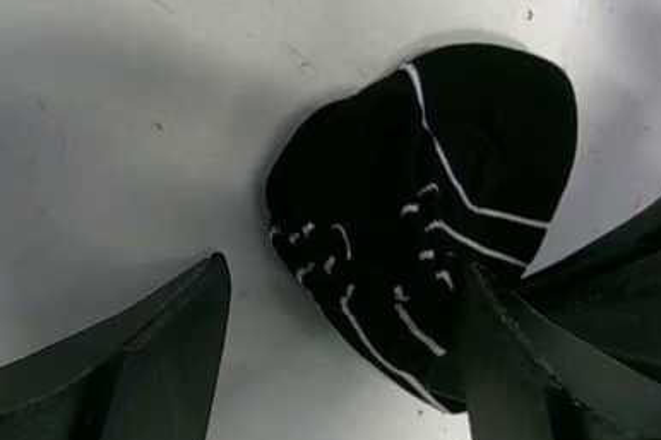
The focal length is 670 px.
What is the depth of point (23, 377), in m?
0.081
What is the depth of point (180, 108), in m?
0.137
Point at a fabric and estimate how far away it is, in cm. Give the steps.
Position in the image: (432, 173)
Edges: (345, 338), (481, 44)
Span in the image = sqrt((481 - 345)^2 + (338 - 44)^2) = 324 px
Actual span ≈ 8.5 cm
Distance from the camera = focal length * actual span / span in the image = 670 * 8.5 / 324 = 17.6 cm
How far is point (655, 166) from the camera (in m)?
0.259
